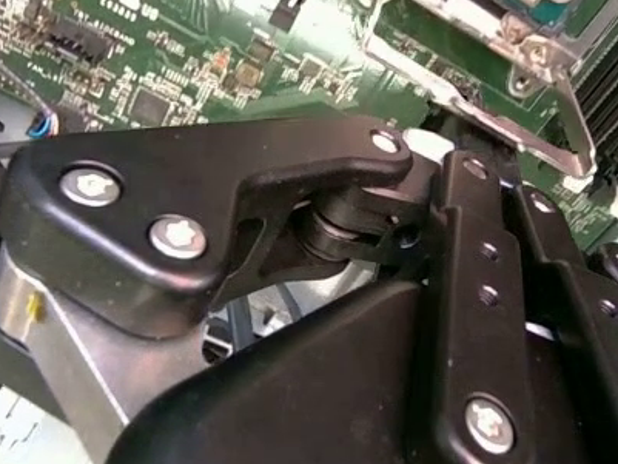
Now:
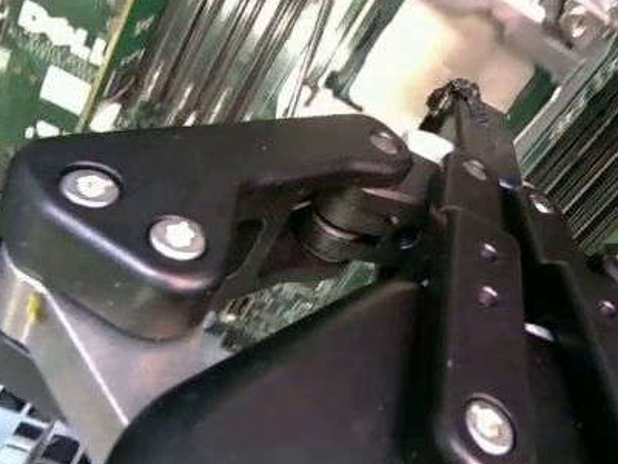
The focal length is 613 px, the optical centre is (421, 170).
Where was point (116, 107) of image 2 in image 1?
out of view
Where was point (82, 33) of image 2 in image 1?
out of view
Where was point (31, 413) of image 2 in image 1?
hidden
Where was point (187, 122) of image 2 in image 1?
out of view
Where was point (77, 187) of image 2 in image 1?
on the gripper
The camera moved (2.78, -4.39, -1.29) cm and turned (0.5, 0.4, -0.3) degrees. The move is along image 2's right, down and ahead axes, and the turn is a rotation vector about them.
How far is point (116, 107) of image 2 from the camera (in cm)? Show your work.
Same point in image 1: out of view, so can't triangulate
Depth by eye ≈ 17.5 cm
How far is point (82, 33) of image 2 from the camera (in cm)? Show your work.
Same point in image 1: out of view, so can't triangulate
Depth by eye ≈ 18.0 cm
